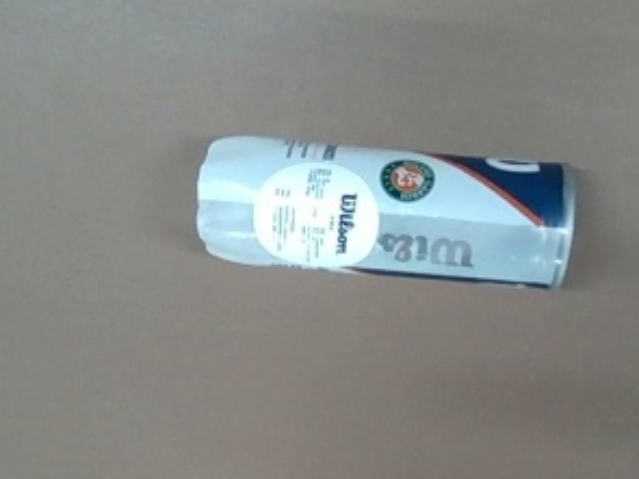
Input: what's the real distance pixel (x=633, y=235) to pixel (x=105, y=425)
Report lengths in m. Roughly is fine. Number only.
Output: 0.38
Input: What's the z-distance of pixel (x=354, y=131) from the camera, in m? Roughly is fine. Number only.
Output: 0.54
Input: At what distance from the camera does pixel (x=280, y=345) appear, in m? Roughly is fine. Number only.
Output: 0.56
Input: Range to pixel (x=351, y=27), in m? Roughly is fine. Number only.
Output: 0.53
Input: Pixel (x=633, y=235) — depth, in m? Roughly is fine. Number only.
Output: 0.53
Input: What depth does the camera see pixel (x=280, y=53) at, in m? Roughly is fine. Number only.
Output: 0.53
